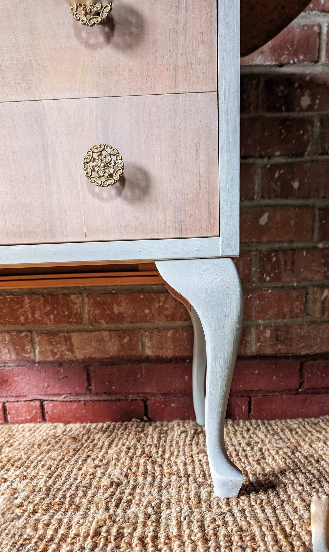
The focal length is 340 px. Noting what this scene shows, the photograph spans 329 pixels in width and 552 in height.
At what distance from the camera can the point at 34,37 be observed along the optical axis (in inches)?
16.5

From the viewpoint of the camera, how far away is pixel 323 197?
83 centimetres

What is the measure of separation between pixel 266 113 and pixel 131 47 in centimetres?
50

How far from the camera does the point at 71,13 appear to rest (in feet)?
1.34

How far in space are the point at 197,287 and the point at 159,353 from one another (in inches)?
17.6

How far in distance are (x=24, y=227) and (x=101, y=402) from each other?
1.89 ft

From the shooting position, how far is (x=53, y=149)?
1.43 ft

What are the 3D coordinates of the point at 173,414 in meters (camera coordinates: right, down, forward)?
(0.02, 0.36, 0.89)

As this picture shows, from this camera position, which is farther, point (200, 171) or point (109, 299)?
point (109, 299)

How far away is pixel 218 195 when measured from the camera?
45 cm

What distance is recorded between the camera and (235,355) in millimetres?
489

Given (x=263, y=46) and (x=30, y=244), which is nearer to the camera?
(x=30, y=244)

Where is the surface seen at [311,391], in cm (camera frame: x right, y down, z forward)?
(38, 29, 87)

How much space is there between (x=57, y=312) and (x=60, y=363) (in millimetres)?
131

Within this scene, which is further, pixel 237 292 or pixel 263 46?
pixel 263 46

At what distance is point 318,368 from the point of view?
0.87 metres

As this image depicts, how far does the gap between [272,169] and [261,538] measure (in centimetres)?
72

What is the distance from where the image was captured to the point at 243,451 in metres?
0.68

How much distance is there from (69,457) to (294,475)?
0.42 m

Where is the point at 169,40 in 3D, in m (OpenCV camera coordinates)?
(0.01, -0.29, 0.42)

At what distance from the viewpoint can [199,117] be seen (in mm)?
429
